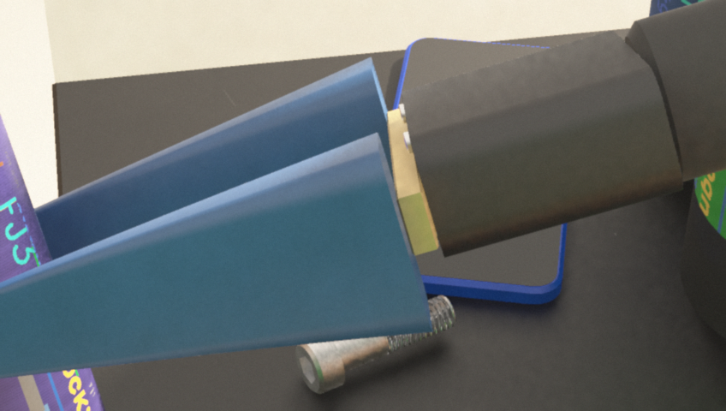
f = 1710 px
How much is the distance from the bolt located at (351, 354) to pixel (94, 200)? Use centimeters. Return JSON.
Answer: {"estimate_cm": 13.8}
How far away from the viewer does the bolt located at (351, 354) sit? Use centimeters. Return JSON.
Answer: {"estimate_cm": 56.0}
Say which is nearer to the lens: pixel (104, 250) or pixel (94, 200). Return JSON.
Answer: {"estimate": "pixel (104, 250)"}
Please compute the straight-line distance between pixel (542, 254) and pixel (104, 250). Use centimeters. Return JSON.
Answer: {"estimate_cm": 26.4}
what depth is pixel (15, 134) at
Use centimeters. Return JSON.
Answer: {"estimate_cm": 195.5}
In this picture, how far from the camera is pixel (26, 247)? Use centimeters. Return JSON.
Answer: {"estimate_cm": 40.7}
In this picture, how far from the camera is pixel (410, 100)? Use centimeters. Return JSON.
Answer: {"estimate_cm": 42.1}
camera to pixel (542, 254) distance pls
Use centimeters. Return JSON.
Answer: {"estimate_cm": 60.4}
